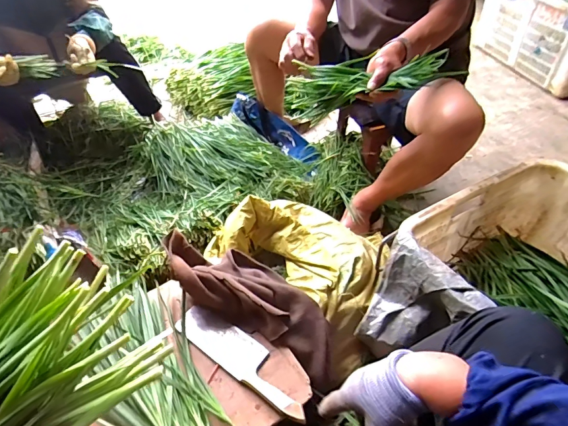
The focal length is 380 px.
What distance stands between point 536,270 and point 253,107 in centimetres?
100.6

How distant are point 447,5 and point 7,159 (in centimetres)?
139.0

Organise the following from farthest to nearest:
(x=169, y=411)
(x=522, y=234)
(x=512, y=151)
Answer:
(x=512, y=151) → (x=522, y=234) → (x=169, y=411)

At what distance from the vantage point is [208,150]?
4.244 ft

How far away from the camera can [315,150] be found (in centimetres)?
137.1

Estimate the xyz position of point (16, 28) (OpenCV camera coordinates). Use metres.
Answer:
(-0.903, -0.625, 1.197)

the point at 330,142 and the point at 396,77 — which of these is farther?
the point at 330,142

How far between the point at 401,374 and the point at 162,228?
0.854 metres

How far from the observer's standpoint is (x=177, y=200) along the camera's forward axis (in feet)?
4.070

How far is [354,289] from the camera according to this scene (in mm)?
843

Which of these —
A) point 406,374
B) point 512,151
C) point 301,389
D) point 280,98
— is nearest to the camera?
point 406,374

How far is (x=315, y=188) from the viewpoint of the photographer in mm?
1300

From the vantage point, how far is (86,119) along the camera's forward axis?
1.453 m

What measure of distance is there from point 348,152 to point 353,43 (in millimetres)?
337

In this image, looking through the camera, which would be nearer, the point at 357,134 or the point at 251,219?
the point at 251,219

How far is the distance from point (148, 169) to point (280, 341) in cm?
94.4

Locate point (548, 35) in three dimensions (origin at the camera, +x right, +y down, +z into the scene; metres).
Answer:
(1.238, -0.835, 1.885)

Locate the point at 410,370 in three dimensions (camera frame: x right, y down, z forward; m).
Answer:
(0.130, 0.165, 0.406)

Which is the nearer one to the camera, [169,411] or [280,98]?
[169,411]

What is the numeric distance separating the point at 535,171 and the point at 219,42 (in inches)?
73.24

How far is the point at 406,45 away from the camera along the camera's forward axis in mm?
903

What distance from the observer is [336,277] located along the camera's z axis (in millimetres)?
827

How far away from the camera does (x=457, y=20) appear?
95.8cm
